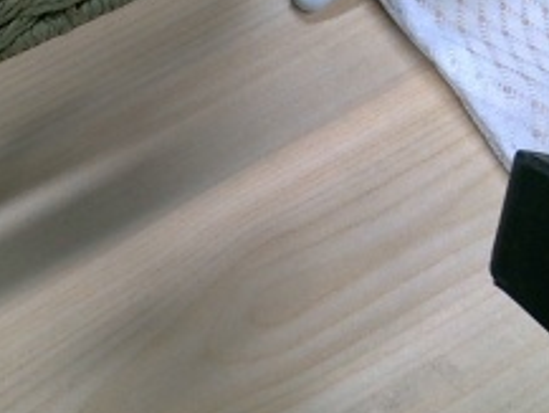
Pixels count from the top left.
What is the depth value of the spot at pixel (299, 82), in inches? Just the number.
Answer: 6
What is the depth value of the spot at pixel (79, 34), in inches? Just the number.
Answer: 6
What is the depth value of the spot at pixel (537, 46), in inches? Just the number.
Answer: 7
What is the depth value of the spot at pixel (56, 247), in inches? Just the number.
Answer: 6
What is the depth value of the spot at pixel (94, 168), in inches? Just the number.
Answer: 6
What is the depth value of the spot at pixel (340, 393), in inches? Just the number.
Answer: 6
